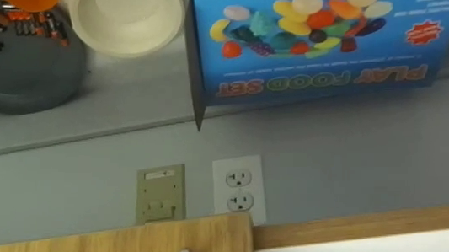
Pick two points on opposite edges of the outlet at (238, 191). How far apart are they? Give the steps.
Real span ≈ 6.7 cm
Opposite edges: (213, 192), (264, 190)
Span in pixels = √((264 - 213)² + (192 - 190)²) = 51 px
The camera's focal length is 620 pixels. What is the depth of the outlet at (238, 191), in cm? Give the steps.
Depth = focal length × real span / span in pixels = 620 × 6.7 / 51 = 81.5 cm
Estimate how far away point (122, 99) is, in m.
0.975
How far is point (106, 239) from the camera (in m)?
0.417
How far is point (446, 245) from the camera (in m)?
0.381
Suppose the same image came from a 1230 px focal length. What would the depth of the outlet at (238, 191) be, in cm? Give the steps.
Depth = focal length × real span / span in pixels = 1230 × 6.7 / 51 = 161.6 cm
